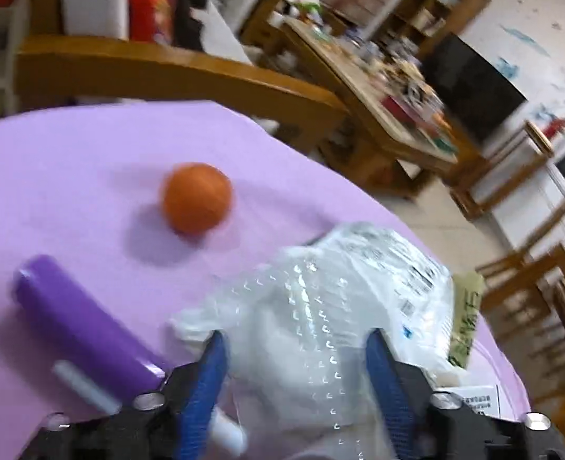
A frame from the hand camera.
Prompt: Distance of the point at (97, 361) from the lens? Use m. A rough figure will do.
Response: About 0.10 meters.

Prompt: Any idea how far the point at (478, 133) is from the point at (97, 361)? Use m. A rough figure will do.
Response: About 3.58 meters.

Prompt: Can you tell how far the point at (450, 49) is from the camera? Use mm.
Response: About 2955 millimeters.

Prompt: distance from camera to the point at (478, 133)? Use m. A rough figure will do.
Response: About 2.82 meters.

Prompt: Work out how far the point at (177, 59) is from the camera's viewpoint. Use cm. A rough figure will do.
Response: About 61 centimeters.

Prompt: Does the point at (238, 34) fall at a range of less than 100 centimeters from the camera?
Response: No.

